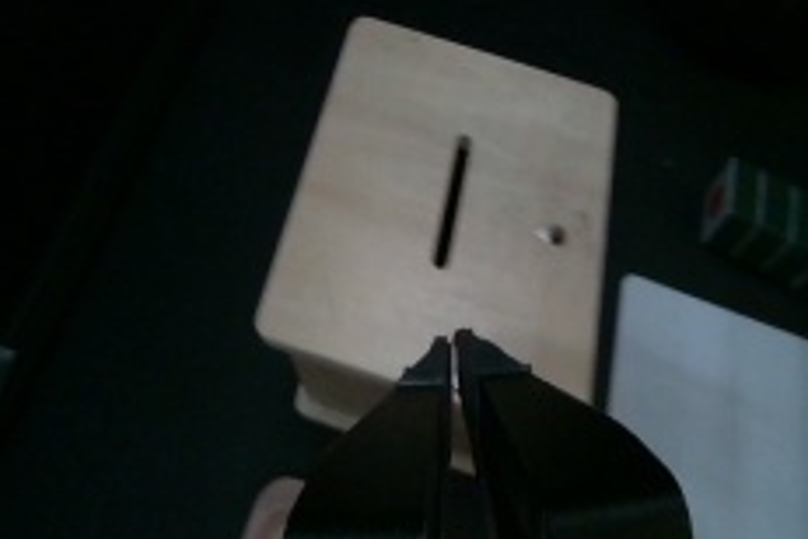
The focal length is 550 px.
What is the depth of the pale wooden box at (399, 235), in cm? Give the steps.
Actual span ≈ 14.6 cm
Edges: (294, 204), (595, 295)
Span in pixels = sqrt((595 - 294)^2 + (295 - 204)^2) = 314 px
Distance from the camera = focal length * actual span / span in pixels = 550 * 14.6 / 314 = 25.6 cm
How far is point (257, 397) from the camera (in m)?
0.336
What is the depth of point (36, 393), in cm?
32.5
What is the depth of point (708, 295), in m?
0.386
